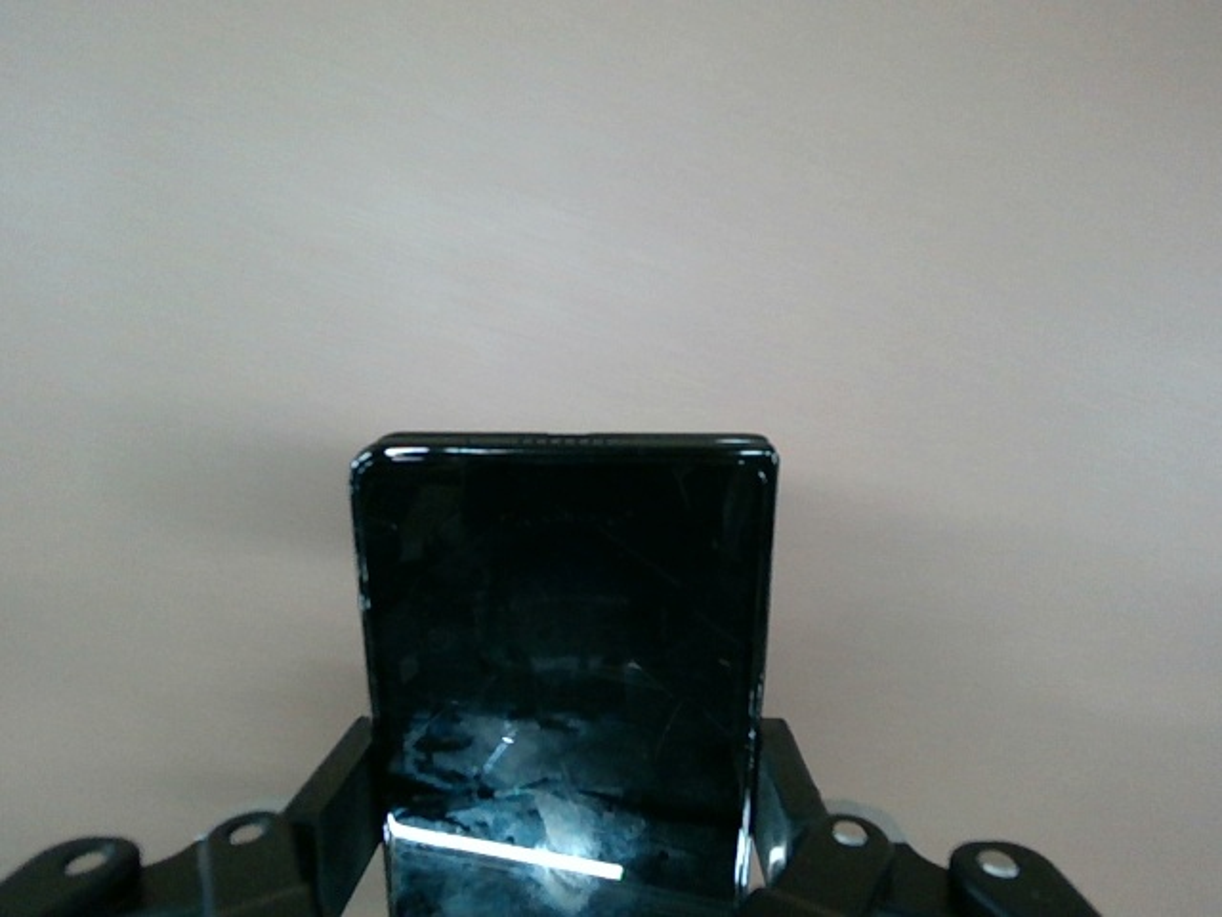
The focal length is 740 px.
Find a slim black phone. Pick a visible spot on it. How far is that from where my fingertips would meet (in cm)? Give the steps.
Where the fingertips would meet: at (570, 746), depth ≈ 16.4 cm
Slim black phone: at (566, 587), depth ≈ 13.9 cm
Ahead = object depth − fingertip depth = 13.9 − 16.4 = -2.5 cm
Right of the fingertips ≈ 0.1 cm
Down from the fingertips ≈ -4.0 cm
Distance = √(ahead² + right² + down²) = √((-2.5)² + 0.1² + (-4.0)²) = 4.7 cm
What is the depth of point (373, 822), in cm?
14.3
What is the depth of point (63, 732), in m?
0.23
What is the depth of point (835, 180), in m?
0.23
